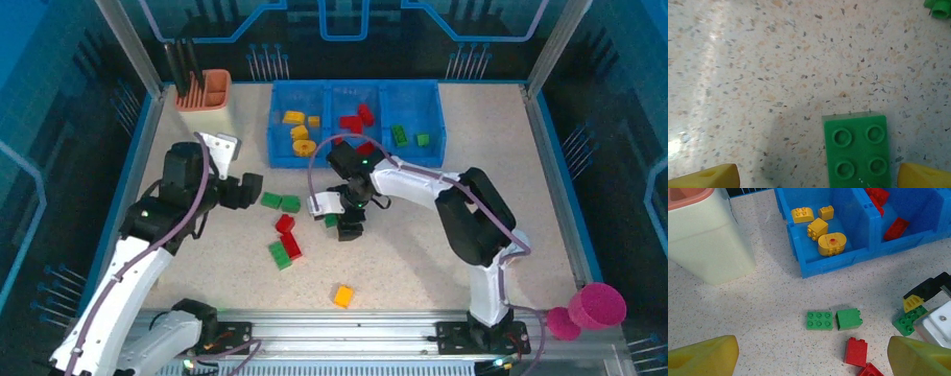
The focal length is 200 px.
Input: The green brick located at 859,169 on the left side of the tool? Write 1 for yes and 0 for no.
Output: 0
Input: Estimate depth: the green brick located at 859,169. I need it in m. A rough figure will do. Just the number.
Output: 0.10
